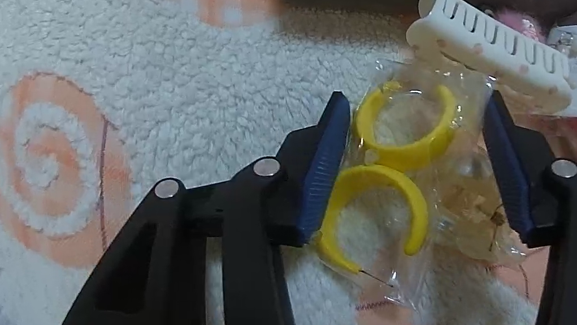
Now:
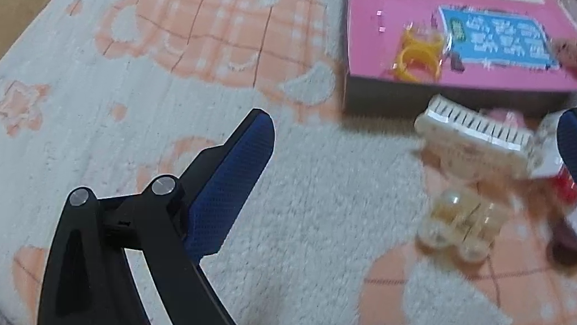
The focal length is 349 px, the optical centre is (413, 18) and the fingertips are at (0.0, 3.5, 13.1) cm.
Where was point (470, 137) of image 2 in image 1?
[498, 62]
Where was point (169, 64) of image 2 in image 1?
out of view
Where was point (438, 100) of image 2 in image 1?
out of view
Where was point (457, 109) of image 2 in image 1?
[472, 13]
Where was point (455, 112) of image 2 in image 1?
[471, 17]
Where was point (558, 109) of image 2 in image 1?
[569, 21]
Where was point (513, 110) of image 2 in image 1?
[528, 16]
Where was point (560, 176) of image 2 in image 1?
out of view
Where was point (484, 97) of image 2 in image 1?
out of view
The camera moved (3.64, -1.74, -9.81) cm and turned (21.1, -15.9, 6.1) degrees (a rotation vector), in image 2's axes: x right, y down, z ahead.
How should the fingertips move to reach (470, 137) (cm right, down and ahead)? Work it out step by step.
Same point in image 1: (498, 62)
Lens distortion: small
Without the rotation = (498, 62) rotated by (-21.1, 15.9, -6.1) degrees = (646, 204)
Parallax in x = 646 - 470 = 176 px
Pixels from centre = 646 - 413 = 233 px
Depth = (focal length * move right - pixels from centre * move ahead) / parallax = (349 * 3.64 - 233 * (-9.81)) / 176 = (1270.36 - (-2285.73)) / 176 = 3556.09 / 176 = 20.2 cm
Right of the camera ~ 3.5 cm
Down from the camera ~ 7.3 cm
From the fingertips = (right, down, depth) - fingertips = (3.5, 7.3, 20.2) - (0.0, 3.5, 13.1) = (3.5, 3.8, 7.1) cm
Would closing now pinch that exact spot? no
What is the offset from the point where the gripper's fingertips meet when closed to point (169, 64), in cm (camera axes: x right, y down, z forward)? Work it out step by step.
Same point in image 1: out of view, so can't triangulate
Estimated depth ~ 22.3 cm
Right of the camera ~ -19.1 cm
Down from the camera ~ 3.6 cm
From the fingertips = (right, down, depth) - fingertips = (-19.1, 3.6, 22.3) - (0.0, 3.5, 13.1) = (-19.1, 0.1, 9.2) cm
Would closing now pinch that exact spot? no
